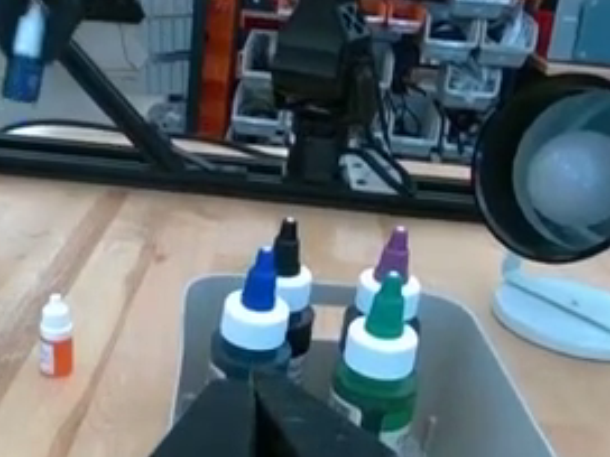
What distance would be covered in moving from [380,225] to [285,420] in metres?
0.602

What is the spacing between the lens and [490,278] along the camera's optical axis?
606 mm

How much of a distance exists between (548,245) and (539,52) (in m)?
1.889

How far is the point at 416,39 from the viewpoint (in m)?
2.195

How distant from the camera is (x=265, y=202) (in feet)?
2.297

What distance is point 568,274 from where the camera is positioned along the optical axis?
0.619 metres

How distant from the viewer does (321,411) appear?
3.42 inches

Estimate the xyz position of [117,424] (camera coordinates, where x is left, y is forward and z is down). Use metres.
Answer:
(0.098, 0.367, 0.103)

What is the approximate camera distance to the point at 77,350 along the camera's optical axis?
424 millimetres

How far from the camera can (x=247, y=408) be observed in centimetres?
8.7

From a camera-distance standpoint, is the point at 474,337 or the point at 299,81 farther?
the point at 299,81

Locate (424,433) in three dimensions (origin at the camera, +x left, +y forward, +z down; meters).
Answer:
(-0.059, 0.377, 0.104)

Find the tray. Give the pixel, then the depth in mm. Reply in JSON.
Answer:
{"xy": [467, 428], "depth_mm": 341}

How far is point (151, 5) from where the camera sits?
2.587m

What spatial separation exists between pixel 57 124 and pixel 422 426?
0.607 meters

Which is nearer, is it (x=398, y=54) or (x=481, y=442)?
(x=481, y=442)

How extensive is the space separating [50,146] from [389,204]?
0.343m

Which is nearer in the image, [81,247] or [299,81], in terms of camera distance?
[81,247]
